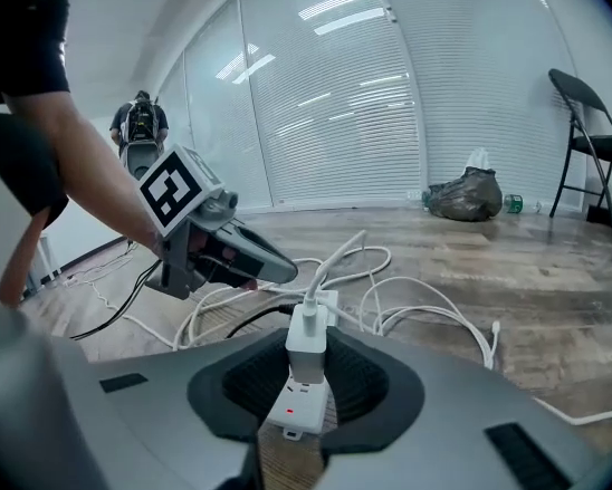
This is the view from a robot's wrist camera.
the point at x=202, y=245 camera range - 0.161 meters
measured depth of the white charger located at x=308, y=347 - 0.091 meters
Euclidean the point at x=183, y=136–the white charger located at x=308, y=347 - 2.816 meters
